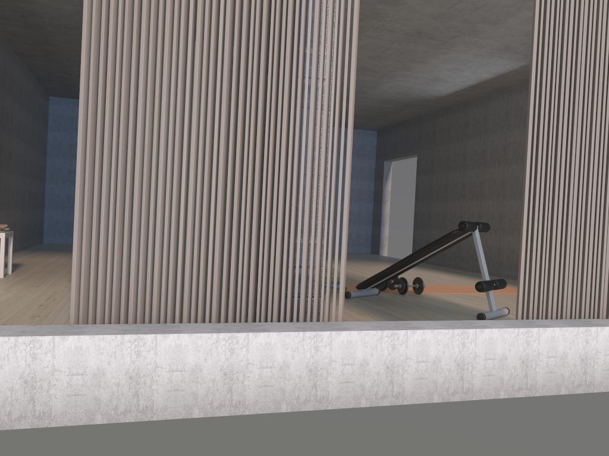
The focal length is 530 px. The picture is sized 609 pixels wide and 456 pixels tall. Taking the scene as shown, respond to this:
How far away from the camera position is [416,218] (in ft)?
33.0

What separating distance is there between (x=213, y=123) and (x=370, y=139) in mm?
10004

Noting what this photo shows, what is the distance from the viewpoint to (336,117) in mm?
2281

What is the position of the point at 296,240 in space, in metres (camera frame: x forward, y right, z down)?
(2.78, -0.04, 0.07)

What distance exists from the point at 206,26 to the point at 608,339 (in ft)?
7.55

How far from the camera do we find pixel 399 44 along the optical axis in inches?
239

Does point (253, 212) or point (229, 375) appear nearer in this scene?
point (229, 375)

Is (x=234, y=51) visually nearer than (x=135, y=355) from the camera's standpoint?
No

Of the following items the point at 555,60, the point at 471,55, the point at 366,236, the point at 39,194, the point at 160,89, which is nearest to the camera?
the point at 160,89

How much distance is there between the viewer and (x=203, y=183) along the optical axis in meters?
2.16

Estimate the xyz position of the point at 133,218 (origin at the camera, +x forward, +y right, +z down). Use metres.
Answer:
(2.05, -0.66, -0.04)

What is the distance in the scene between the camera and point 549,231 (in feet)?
8.64

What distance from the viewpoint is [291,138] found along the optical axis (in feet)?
7.29

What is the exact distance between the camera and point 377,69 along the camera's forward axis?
7.11 m

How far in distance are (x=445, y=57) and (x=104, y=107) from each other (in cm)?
534

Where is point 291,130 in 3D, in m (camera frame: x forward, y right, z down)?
(2.22, -0.05, -0.41)

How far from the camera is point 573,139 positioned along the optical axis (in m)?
2.66

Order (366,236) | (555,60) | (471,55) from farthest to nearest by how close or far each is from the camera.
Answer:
(366,236), (471,55), (555,60)

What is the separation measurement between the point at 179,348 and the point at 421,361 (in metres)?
0.99

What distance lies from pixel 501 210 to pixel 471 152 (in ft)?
4.07

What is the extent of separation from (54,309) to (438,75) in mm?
5742

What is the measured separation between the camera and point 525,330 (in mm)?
2357

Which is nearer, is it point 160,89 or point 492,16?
point 160,89
